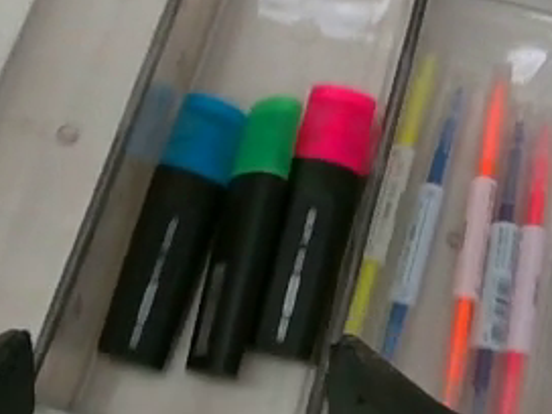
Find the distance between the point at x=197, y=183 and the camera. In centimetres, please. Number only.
29.0

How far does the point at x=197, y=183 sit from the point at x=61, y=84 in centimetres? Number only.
8.0

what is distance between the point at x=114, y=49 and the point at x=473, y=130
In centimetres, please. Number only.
14.9

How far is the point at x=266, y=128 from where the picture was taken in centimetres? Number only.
29.5

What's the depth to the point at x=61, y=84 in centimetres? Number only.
32.4

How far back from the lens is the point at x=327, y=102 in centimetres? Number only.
30.4

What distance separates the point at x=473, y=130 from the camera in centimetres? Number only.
32.2

